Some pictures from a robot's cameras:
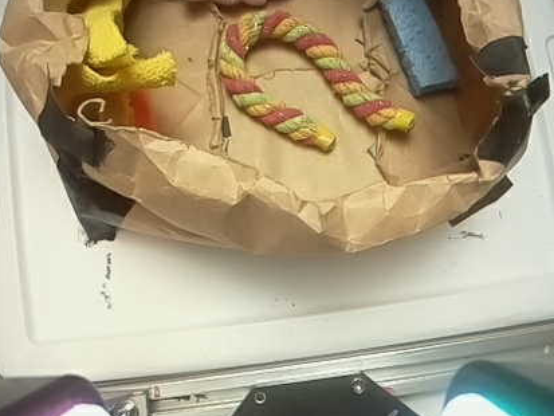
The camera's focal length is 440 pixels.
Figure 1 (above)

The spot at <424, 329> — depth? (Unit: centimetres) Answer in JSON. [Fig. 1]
{"value_cm": 27.9}

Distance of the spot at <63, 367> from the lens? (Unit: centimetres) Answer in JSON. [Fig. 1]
{"value_cm": 27.4}

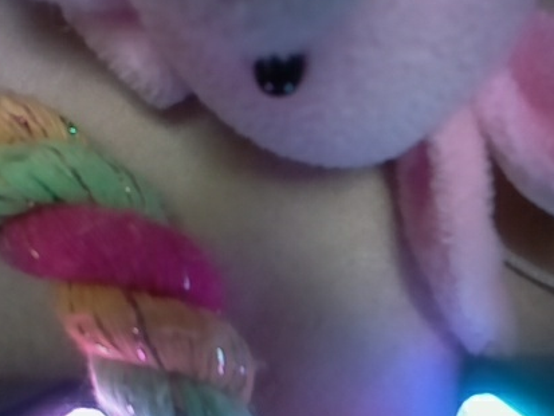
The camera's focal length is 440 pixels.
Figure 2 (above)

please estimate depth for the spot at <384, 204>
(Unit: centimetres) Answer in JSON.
{"value_cm": 8.4}

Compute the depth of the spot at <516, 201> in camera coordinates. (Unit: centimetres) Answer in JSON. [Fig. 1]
{"value_cm": 29.2}

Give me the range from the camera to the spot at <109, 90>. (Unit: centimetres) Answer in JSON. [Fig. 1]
{"value_cm": 21.8}

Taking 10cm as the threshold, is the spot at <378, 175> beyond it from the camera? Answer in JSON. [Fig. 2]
{"value": false}

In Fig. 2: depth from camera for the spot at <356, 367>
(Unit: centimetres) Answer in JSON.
{"value_cm": 8.2}

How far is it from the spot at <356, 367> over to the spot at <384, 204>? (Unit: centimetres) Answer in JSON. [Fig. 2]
{"value_cm": 3.1}

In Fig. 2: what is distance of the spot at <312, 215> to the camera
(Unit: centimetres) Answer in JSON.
{"value_cm": 8.3}

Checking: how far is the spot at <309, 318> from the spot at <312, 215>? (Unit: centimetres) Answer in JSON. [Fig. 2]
{"value_cm": 1.9}

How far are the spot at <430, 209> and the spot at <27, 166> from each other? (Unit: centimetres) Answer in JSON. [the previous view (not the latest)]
{"value_cm": 26.1}

